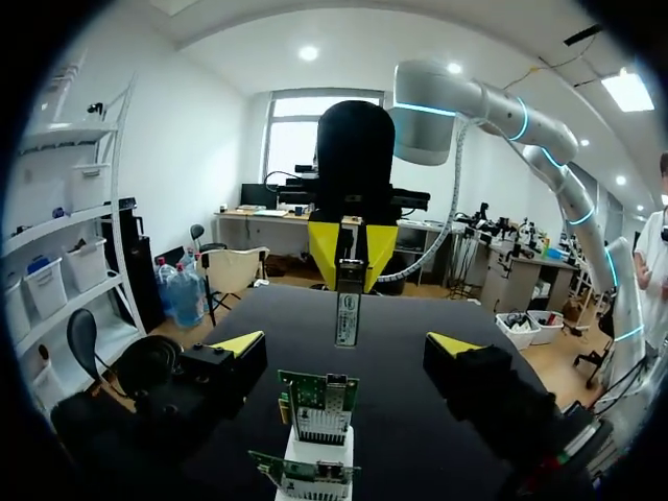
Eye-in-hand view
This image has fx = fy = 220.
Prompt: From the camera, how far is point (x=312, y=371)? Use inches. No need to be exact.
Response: 13 in

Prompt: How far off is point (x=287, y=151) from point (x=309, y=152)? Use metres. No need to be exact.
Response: 0.34 m

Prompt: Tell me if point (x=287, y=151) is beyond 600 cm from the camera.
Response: no

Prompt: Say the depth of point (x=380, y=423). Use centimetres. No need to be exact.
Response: 24 cm

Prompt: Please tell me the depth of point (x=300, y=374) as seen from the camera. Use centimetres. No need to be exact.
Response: 15 cm

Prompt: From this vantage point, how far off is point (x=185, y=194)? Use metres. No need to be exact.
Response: 1.87 m

